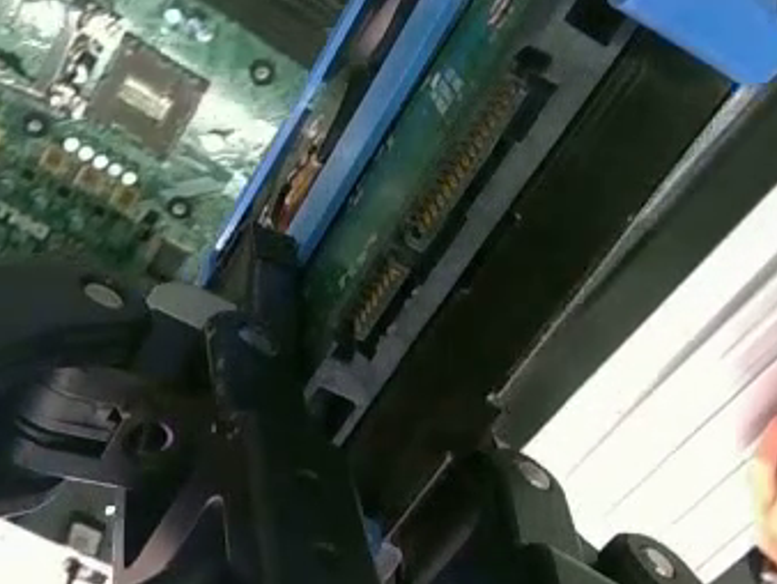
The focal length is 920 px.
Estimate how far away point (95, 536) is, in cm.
35.4
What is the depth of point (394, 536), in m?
0.13
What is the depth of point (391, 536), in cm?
13.0
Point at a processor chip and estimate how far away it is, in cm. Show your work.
Location: (148, 95)
Edge pixels: (104, 73), (188, 121)
Apparent size = √((188 − 104)² + (121 − 73)²) = 97 px
Real size ≈ 4.1 cm
Depth = focal length × real size / apparent size = 920 × 4.1 / 97 = 38.9 cm
